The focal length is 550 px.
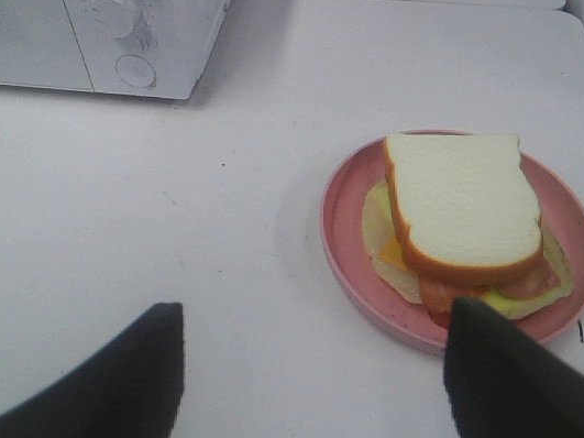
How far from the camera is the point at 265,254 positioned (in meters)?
0.435

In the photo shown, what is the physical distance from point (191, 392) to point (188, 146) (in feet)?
0.755

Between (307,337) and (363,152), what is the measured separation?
0.548ft

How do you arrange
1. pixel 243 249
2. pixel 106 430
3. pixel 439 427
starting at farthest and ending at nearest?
pixel 243 249 > pixel 439 427 > pixel 106 430

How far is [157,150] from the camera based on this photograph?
1.664 feet

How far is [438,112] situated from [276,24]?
0.226 m

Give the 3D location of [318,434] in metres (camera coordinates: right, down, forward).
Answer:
(0.017, 0.134, 0.352)

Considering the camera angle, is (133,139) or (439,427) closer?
(439,427)

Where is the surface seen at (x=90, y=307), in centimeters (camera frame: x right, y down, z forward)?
(-14.4, 6.3, 40.8)

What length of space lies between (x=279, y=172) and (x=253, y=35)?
0.216 metres

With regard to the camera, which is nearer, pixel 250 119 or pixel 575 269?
pixel 575 269

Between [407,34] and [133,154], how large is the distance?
34.2 cm

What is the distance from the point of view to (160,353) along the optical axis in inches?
4.07

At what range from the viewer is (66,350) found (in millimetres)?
388

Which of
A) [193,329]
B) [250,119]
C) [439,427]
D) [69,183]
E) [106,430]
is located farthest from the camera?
[250,119]

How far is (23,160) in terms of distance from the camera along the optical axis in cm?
50.0

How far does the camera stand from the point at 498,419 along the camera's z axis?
0.095 m

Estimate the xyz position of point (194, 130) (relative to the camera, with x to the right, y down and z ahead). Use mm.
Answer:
(-93, -84, 524)

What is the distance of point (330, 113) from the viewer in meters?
0.541

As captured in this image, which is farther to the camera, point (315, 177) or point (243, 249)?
point (315, 177)

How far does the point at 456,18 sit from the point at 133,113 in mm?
396

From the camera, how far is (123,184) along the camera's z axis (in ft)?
1.580

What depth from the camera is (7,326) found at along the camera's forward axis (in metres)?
0.400
